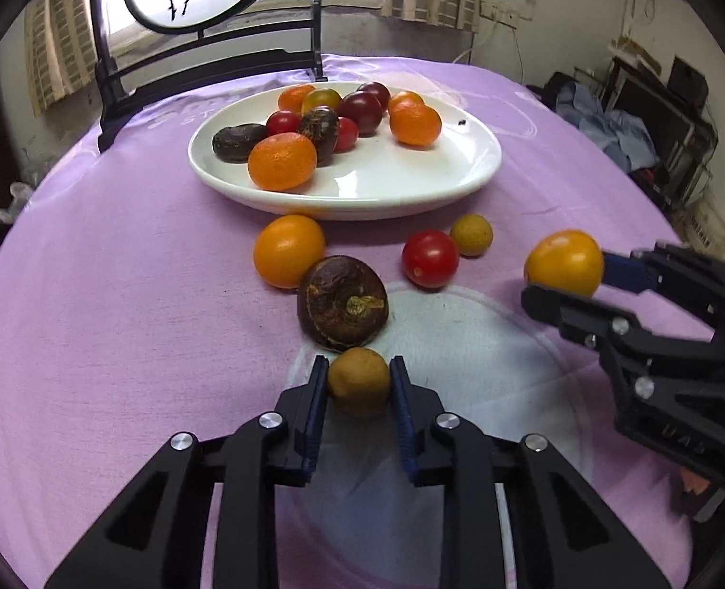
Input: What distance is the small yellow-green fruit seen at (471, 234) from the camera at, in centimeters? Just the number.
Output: 16.1
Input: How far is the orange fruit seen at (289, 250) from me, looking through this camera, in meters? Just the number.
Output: 0.131
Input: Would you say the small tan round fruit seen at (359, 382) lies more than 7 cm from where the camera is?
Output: yes
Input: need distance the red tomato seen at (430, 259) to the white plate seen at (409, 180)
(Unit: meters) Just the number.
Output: 0.090
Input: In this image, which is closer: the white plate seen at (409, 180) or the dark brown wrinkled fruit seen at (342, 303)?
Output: dark brown wrinkled fruit
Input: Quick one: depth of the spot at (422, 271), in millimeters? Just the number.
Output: 142
